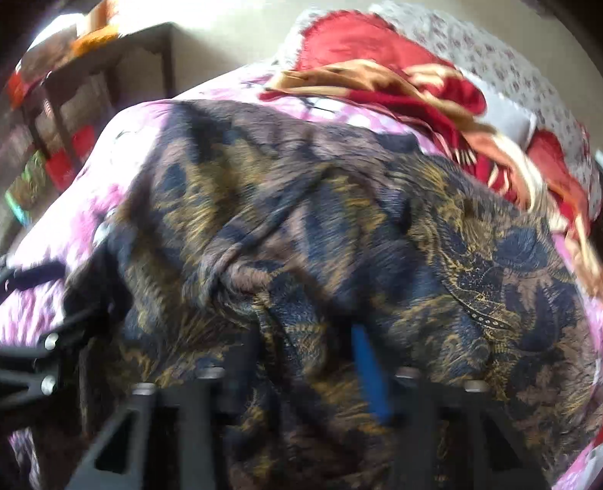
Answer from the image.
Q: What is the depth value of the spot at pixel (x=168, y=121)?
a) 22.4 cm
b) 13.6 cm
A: b)
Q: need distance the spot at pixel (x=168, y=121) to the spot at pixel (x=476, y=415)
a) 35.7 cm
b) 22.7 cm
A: b)
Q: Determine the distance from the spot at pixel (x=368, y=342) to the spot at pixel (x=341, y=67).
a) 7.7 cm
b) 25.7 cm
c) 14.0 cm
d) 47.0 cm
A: b)
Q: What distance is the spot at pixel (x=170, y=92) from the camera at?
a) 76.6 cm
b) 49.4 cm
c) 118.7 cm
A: c)
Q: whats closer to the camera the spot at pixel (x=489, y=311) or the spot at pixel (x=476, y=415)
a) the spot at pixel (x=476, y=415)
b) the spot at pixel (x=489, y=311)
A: a)
